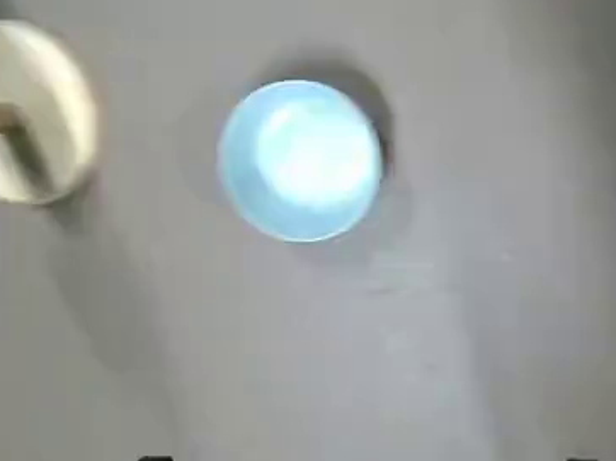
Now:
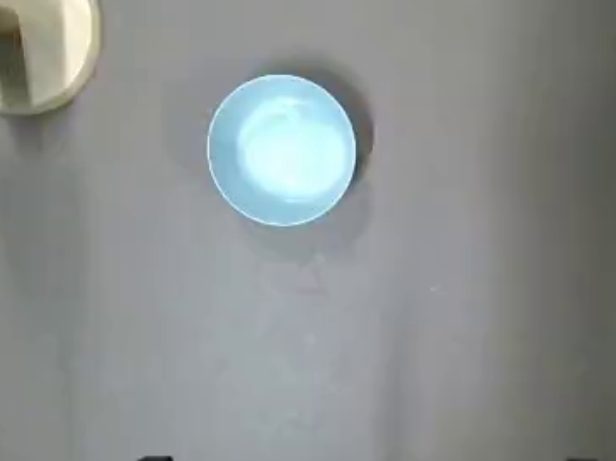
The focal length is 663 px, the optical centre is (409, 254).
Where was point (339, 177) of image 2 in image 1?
[366, 173]
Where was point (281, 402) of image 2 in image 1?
[382, 409]
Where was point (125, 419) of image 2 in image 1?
[241, 460]
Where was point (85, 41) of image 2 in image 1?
[86, 110]
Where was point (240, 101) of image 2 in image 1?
[243, 122]
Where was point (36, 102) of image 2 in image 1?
[61, 184]
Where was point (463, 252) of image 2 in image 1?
[523, 209]
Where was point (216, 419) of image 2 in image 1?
[325, 440]
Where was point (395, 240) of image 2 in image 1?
[447, 217]
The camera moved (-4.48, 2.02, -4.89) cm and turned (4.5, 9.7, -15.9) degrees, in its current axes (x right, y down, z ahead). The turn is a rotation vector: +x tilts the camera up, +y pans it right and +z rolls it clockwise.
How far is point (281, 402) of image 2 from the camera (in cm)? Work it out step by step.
Match in image 1: (382, 409)
Lens distortion: small
Corrected for the turn = (382, 409) rotated by (-4.5, -9.7, 15.9) degrees = (216, 439)
Parallax in x = 216 - 281 = -65 px
Pixels from centre = 216 - 409 = -193 px
Depth = (focal length * move right - pixels from centre * move ahead) / parallax = (663 * (-4.48) - (-193) * (-4.89)) / (-65) = (-2970.24 - 943.77) / (-65) = -3914.01 / (-65) = 60.2 cm
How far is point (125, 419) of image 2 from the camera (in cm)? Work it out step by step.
Match in image 1: (241, 460)
Lens distortion: small
Corrected for the turn = (241, 460) rotated by (-4.5, -9.7, 15.9) degrees = (46, 458)
Parallax in x = 46 - 125 = -79 px
Pixels from centre = 46 - 409 = -363 px
Depth = (focal length * move right - pixels from centre * move ahead) / parallax = (663 * (-4.48) - (-363) * (-4.89)) / (-79) = (-2970.24 - 1775.07) / (-79) = -4745.31 / (-79) = 60.1 cm
